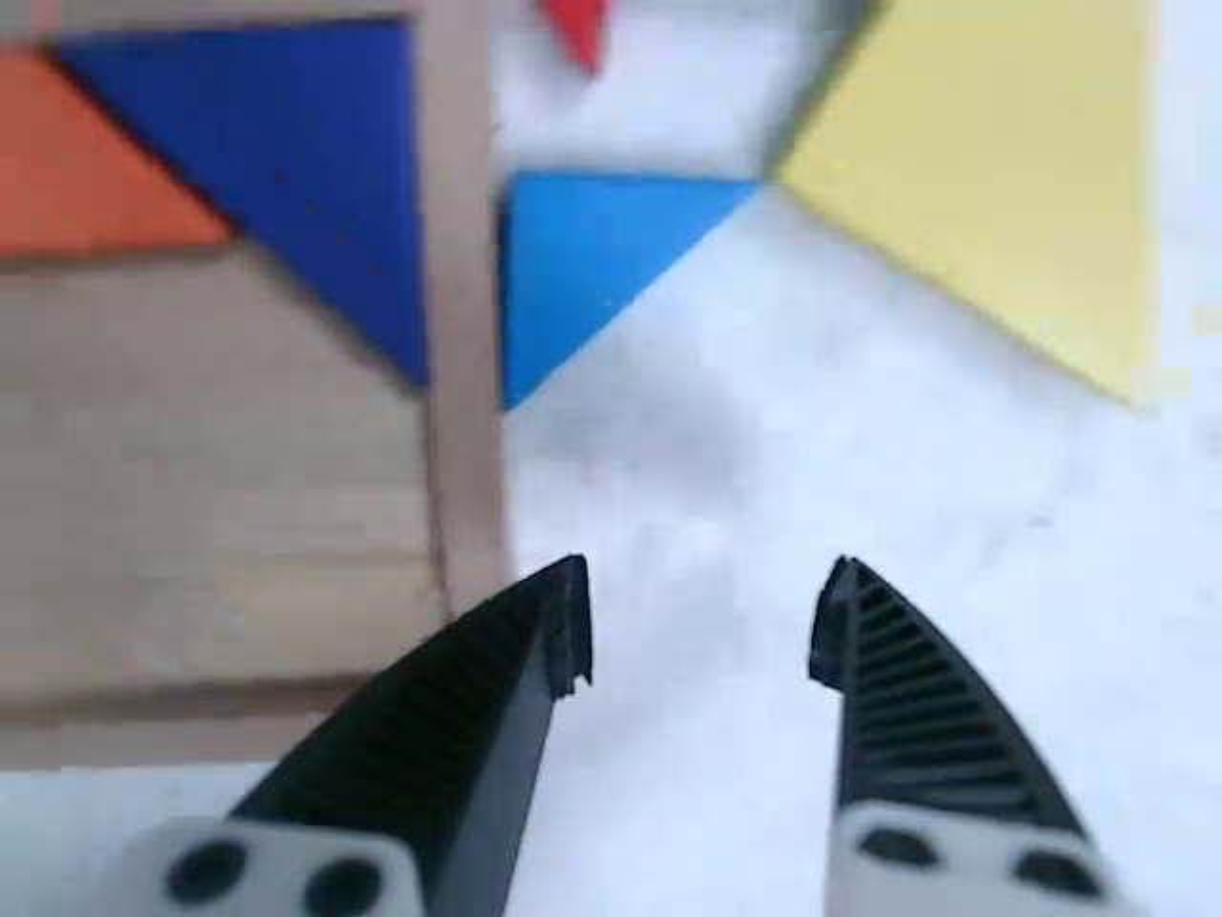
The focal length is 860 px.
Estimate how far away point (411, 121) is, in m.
0.120
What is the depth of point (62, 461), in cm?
14.1
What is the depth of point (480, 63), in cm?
11.7
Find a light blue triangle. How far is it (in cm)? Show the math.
Pixel: (583, 249)
Endpoints: (521, 173), (633, 298)
Size in pixels = √((633 − 521)² + (298 − 173)²) = 168 px
Real size ≈ 2.3 cm
Depth = focal length × real size / size in pixels = 860 × 2.3 / 168 = 11.8 cm
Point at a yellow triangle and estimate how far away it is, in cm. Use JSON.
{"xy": [1012, 172], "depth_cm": 11.9}
